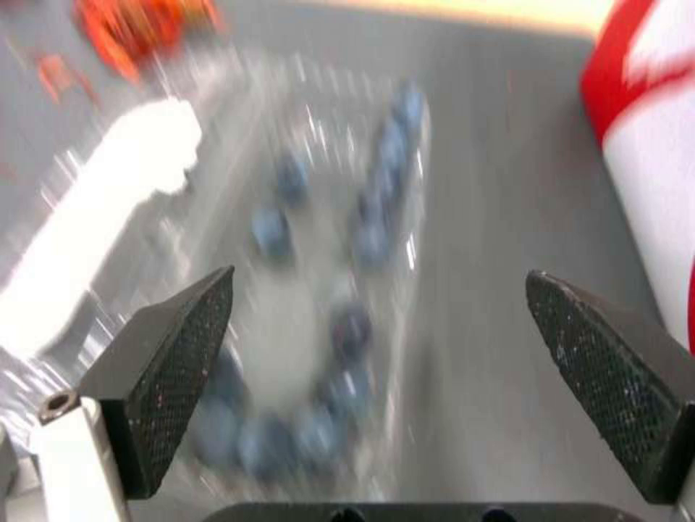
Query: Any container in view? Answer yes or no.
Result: Yes
